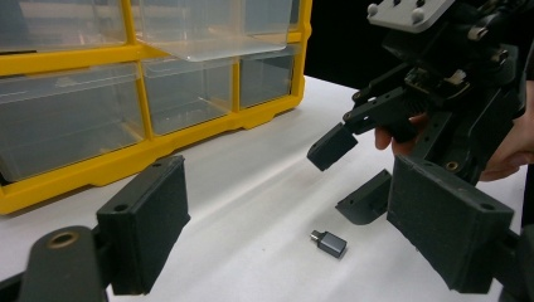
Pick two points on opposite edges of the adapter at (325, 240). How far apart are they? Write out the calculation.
Actual size: about 2.8 cm
Opposite edges: (311, 232), (344, 251)
Size in the image = sqrt((344 - 311)^2 + (251 - 232)^2) = 38 px
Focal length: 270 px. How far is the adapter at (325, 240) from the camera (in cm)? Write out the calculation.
Distance from the camera = focal length * actual size / size in the image = 270 * 2.8 / 38 = 19.9 cm
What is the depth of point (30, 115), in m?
0.210
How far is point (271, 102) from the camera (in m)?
0.406
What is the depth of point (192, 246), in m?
0.206
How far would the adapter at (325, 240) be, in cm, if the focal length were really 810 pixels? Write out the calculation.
Distance from the camera = focal length * actual size / size in the image = 810 * 2.8 / 38 = 59.7 cm
